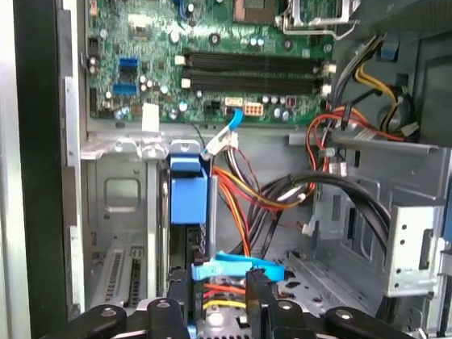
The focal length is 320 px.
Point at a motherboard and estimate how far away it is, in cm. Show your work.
Position in the image: (190, 42)
Edge pixels: (87, 44), (333, 47)
Span in pixels = sqrt((333 - 87)**2 + (47 - 44)**2) = 246 px
Actual span ~ 24.6 cm
Distance from the camera = focal length * actual span / span in pixels = 320 * 24.6 / 246 = 32.0 cm
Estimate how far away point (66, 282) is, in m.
0.168
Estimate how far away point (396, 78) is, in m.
0.357
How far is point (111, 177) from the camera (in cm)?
33.4
